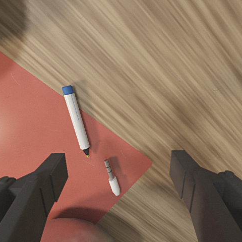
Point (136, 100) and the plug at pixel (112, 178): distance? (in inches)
4.3 inches
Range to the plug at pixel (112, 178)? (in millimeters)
213 millimeters
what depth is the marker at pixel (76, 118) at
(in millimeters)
184 millimeters
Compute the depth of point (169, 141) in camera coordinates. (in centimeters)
20.7 centimeters
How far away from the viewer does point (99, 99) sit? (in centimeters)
19.0 centimeters
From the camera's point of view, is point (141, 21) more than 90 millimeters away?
Yes
